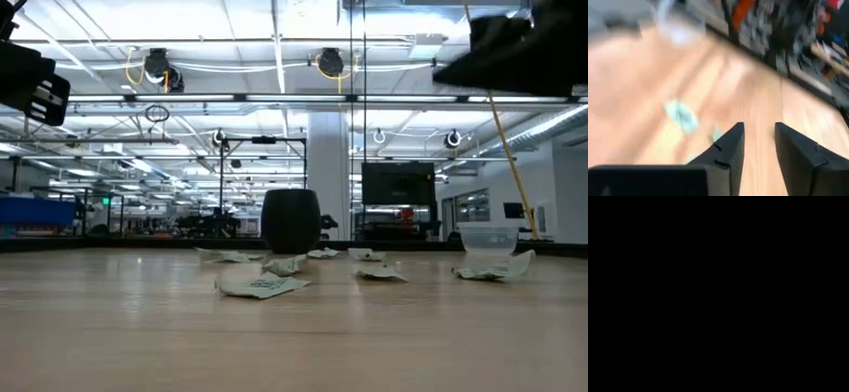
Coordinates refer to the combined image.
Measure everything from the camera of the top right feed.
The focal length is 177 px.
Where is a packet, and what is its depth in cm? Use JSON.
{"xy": [681, 115], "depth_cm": 28.5}
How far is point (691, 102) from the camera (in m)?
0.317
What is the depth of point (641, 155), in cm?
21.1
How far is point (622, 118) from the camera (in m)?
0.230
